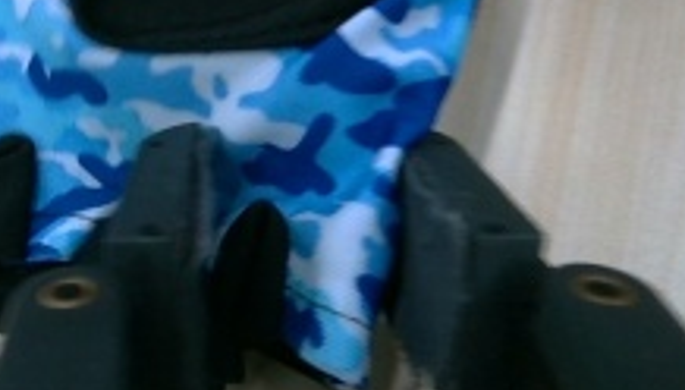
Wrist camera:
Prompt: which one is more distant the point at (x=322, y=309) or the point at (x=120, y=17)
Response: point at (x=120, y=17)

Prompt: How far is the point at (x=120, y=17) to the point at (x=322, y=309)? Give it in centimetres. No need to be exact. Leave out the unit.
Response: 6

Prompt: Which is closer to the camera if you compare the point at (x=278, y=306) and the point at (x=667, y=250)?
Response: point at (x=278, y=306)

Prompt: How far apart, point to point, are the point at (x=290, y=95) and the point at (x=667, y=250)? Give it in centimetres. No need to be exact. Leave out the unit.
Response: 6

